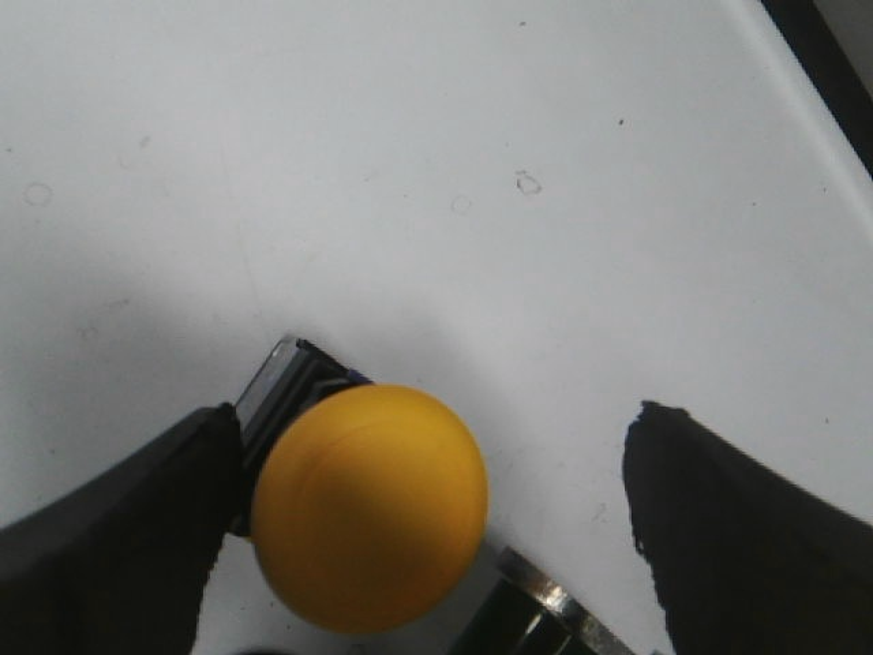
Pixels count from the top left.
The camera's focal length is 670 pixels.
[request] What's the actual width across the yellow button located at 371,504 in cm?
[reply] 3.7
